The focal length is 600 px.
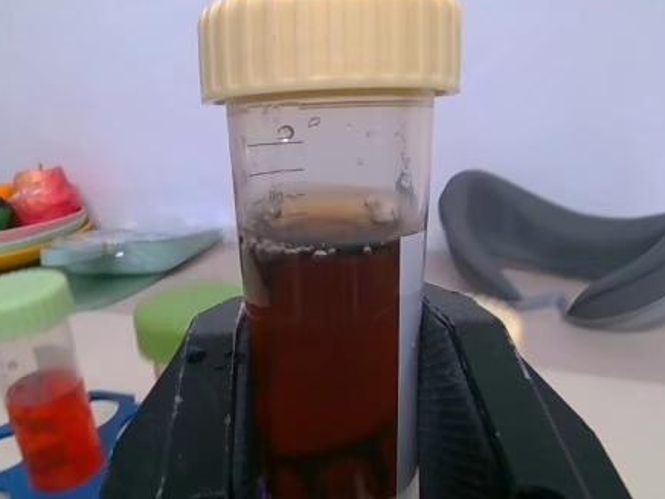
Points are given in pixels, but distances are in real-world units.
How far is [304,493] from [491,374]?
29mm

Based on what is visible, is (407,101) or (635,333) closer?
(407,101)

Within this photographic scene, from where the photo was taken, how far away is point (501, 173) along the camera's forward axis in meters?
0.499

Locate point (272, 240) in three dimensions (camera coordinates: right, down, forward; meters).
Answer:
(-0.007, -0.001, 0.071)

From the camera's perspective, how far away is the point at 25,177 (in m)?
0.660

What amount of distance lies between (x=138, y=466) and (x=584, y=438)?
0.045 m

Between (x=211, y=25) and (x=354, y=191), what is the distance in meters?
0.025

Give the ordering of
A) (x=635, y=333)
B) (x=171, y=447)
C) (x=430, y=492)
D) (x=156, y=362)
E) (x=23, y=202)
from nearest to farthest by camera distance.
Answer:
(x=171, y=447)
(x=430, y=492)
(x=156, y=362)
(x=635, y=333)
(x=23, y=202)

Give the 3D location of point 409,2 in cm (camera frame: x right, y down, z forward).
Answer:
(0.8, -2.6, 6.5)

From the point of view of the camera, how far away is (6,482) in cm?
20.0

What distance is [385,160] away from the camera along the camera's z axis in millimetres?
71

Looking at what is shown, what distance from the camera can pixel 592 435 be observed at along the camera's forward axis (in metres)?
0.064

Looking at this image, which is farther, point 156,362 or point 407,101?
point 156,362

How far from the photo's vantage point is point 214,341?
7.3cm

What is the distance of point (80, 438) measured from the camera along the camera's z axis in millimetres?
197

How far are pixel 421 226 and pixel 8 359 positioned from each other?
0.153m

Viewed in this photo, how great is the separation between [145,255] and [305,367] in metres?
0.515

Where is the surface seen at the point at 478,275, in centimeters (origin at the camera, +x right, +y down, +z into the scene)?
(9.8, 1.8, 42.8)

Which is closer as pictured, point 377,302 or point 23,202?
point 377,302

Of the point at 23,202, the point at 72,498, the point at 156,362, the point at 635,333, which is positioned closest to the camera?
the point at 156,362

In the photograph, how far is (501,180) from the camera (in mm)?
487

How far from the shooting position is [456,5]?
0.072 metres

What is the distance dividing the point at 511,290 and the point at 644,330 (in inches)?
3.23
